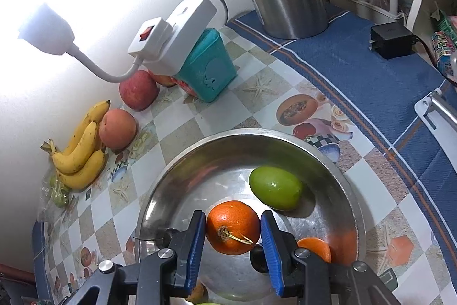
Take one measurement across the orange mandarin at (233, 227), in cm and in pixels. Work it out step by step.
Real size ≈ 3.6 cm
Opposite edges: (233, 200), (233, 255)
Size in the image = 255 − 200 = 55 px
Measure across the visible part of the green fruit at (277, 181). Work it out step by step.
Real size ≈ 3.5 cm
Opposite edges: (266, 204), (283, 169)
Size in the image = √((283 − 266)² + (204 − 169)²) = 39 px
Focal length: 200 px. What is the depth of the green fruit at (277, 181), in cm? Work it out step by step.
Depth = focal length × real size ÷ size in the image = 200 × 3.5 ÷ 39 = 17.9 cm
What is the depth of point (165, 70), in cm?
20.2
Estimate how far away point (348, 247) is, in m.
0.14
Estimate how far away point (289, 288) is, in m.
0.06
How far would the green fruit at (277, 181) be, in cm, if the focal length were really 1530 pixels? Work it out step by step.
Depth = focal length × real size ÷ size in the image = 1530 × 3.5 ÷ 39 = 137.3 cm
